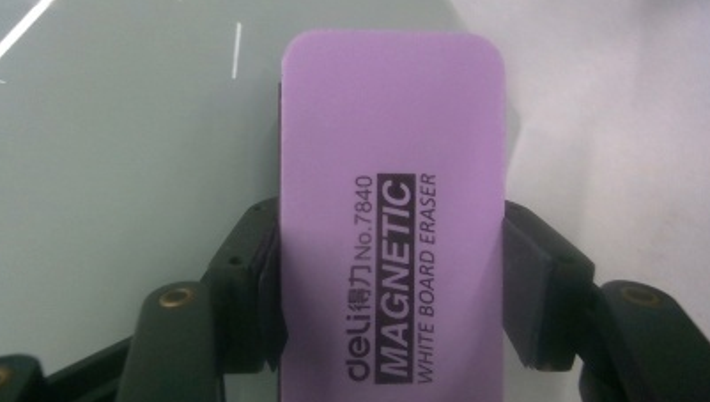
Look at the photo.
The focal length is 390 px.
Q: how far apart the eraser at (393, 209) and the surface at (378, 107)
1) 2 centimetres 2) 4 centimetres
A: 1)
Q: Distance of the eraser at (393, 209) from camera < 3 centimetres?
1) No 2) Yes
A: 1)
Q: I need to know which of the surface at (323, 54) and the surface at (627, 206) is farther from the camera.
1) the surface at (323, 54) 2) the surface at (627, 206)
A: 2)
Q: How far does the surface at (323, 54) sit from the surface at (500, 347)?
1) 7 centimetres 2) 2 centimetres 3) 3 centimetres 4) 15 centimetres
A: 1)
